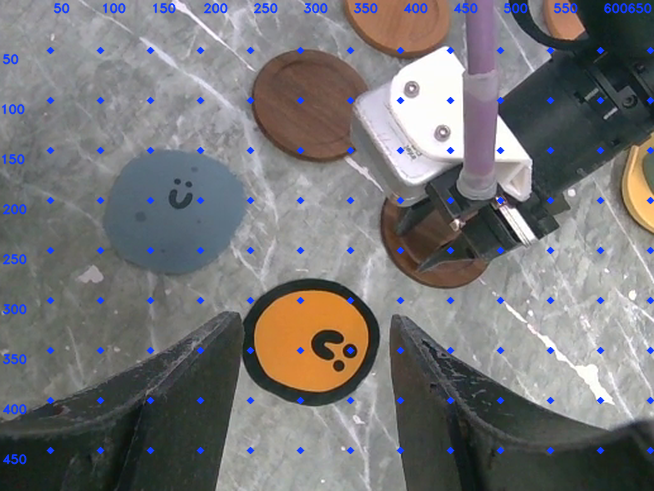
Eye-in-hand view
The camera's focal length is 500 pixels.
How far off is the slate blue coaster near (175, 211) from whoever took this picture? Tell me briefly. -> Maybe 33 centimeters.
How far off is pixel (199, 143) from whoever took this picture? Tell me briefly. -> Roughly 34 centimeters from the viewpoint.
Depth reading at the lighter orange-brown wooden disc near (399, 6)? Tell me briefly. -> Close to 41 centimeters.
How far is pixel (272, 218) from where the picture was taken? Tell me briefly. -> Roughly 34 centimeters.
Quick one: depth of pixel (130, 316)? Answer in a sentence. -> It's roughly 30 centimeters from the lens.
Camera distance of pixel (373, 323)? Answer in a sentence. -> The depth is 33 centimeters.
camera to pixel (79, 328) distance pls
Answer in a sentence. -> The depth is 30 centimeters.
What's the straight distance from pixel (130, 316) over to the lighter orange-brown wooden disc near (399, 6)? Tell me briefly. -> About 32 centimeters.
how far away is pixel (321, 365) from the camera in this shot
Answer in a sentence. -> I'd say 32 centimeters.
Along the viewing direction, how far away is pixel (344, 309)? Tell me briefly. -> 33 centimeters or so.
